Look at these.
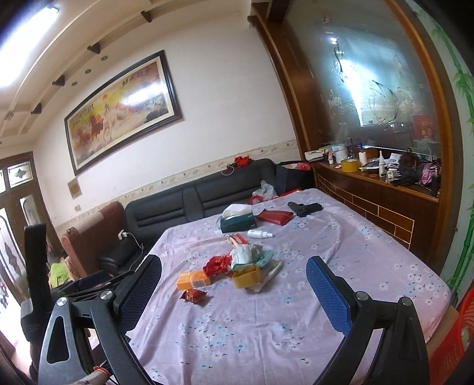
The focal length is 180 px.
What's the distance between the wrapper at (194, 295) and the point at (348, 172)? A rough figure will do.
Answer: Straight-line distance, the wrapper at (194, 295) to the point at (348, 172): 3 feet.
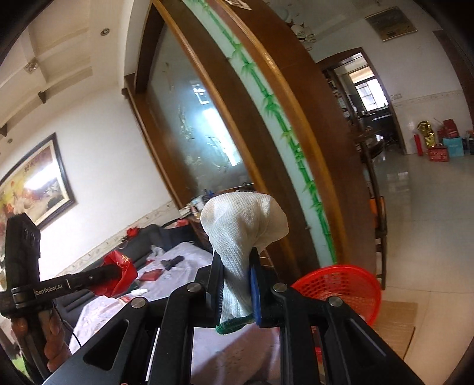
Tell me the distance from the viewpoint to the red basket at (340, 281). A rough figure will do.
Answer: From the lens, the red basket at (340, 281) is about 1 foot away.
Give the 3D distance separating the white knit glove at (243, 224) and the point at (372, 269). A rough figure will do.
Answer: As the crow flies, the white knit glove at (243, 224) to the point at (372, 269) is 3 feet.
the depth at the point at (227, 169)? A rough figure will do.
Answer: In this image, the depth of the point at (227, 169) is roughly 3 feet.
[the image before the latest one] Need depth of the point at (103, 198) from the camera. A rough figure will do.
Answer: In camera coordinates, the point at (103, 198) has a depth of 7 feet.
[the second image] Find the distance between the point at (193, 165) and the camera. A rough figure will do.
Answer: Along the camera's viewing axis, the point at (193, 165) is 4 feet out.
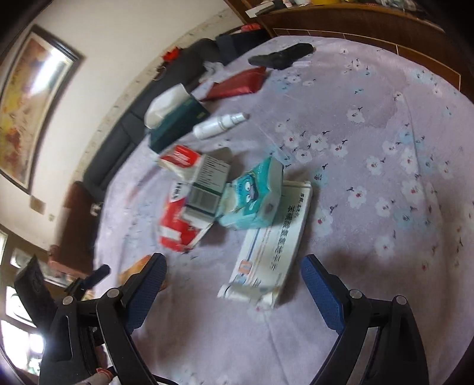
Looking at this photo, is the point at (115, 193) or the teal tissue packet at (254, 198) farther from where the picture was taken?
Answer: Of the point at (115, 193) and the teal tissue packet at (254, 198), the more distant from the viewpoint is the point at (115, 193).
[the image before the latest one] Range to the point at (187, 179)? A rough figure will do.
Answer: From the lens, the point at (187, 179) is about 5 feet away.
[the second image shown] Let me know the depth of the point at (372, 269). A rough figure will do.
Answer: The camera's distance to the point at (372, 269) comes out to 2 feet.
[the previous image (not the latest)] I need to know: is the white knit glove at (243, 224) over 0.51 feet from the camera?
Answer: nope
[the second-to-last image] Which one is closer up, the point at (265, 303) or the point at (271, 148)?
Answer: From the camera's viewpoint, the closer of the point at (265, 303) and the point at (271, 148) is the point at (265, 303).
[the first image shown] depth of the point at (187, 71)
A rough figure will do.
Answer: Looking through the camera, the point at (187, 71) is about 5 feet away.
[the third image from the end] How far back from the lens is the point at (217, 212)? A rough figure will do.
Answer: In camera coordinates, the point at (217, 212) has a depth of 6 feet.
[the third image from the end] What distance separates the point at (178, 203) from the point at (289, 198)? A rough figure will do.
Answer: The distance of the point at (178, 203) from the point at (289, 198) is about 4 feet.
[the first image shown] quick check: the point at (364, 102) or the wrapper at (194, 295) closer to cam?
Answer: Comparing how far the point at (364, 102) and the wrapper at (194, 295) are from the camera, the nearer is the wrapper at (194, 295).
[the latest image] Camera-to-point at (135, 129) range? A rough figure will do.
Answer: The point at (135, 129) sits 4 feet from the camera.
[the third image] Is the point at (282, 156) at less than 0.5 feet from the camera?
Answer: nope
